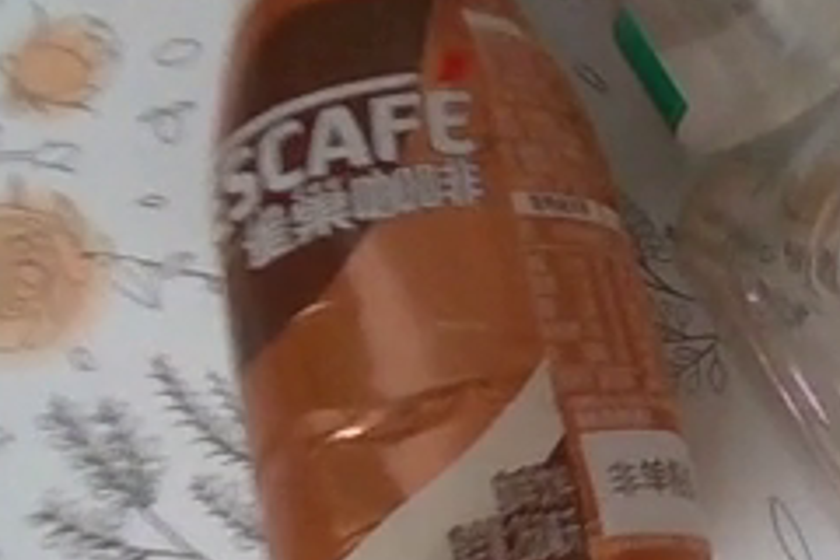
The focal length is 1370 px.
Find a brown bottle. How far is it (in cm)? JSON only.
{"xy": [477, 495], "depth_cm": 16.0}
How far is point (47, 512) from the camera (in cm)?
23.2
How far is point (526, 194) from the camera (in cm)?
17.7
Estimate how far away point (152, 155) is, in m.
0.241
